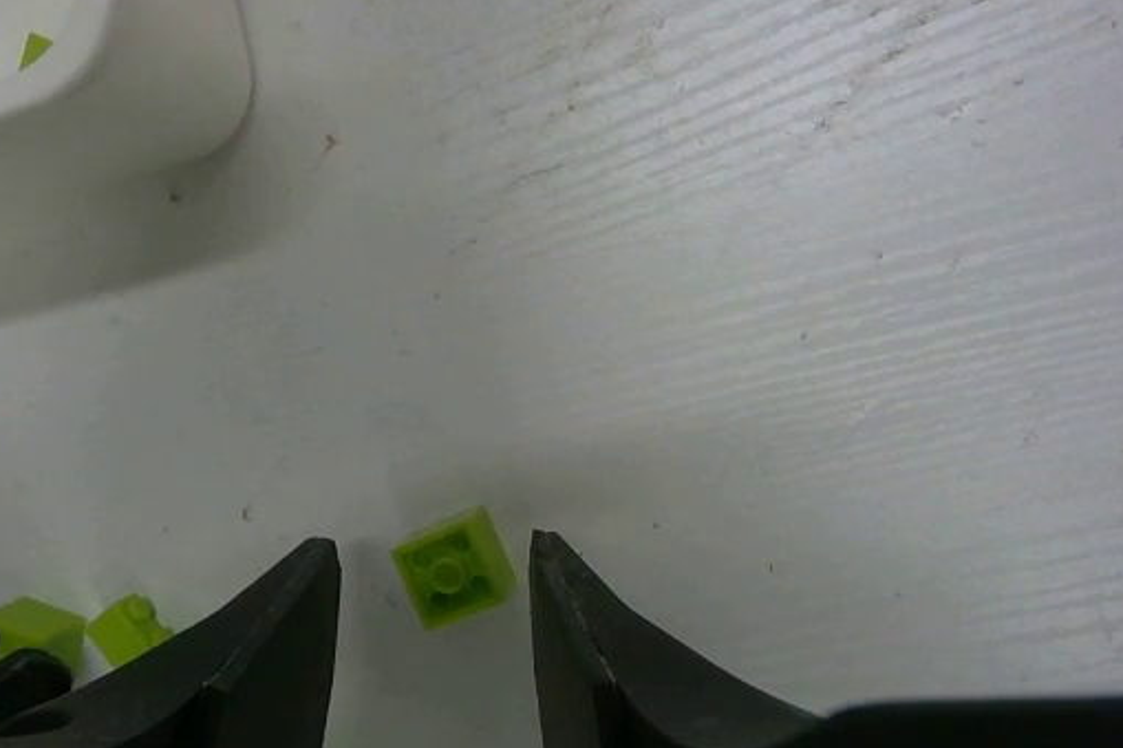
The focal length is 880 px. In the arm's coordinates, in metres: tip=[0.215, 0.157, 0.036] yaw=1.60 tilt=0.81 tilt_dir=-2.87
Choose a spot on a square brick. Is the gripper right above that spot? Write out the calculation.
Square brick: at (455, 570)
Where the gripper would land: (439, 549)
Gap right in the picture ≈ 0.003 m
Gap up in the picture ≈ -0.004 m
Picture right, in the arm's axes = (cos(yaw), sin(yaw)) = (cos(1.60), sin(1.60)) = (-0.029, 1.000)
Picture up, in the arm's axes = (-sin(yaw), cos(yaw)) = (-1.000, -0.029)
Move = gap right × picture right + gap up × picture up = 0.003 × (-0.029, 1.000) + (-0.004) × (-1.000, -0.029) = (0.004, 0.003) m
Goal = tip + move = (0.215, 0.157) + (0.004, 0.003) = (0.219, 0.160) m
Distance to move = √(0.004² + 0.003²) = 0.005 m
Lined up (within 0.02 m)? 0.005 < 0.02, so yes
